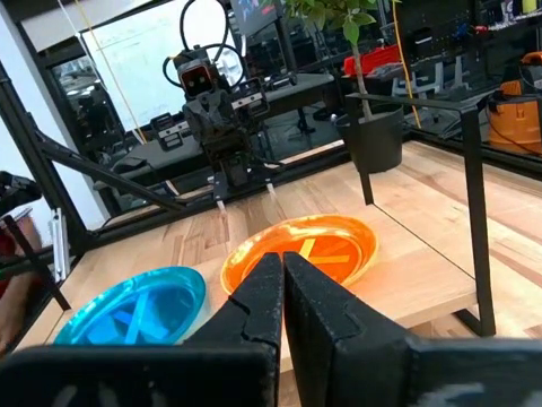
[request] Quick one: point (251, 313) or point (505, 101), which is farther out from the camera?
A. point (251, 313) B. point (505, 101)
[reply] B. point (505, 101)
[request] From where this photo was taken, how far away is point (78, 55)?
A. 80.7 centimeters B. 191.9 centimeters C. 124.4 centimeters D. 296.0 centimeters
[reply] D. 296.0 centimeters
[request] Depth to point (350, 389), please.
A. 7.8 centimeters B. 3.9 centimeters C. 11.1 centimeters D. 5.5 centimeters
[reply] D. 5.5 centimeters
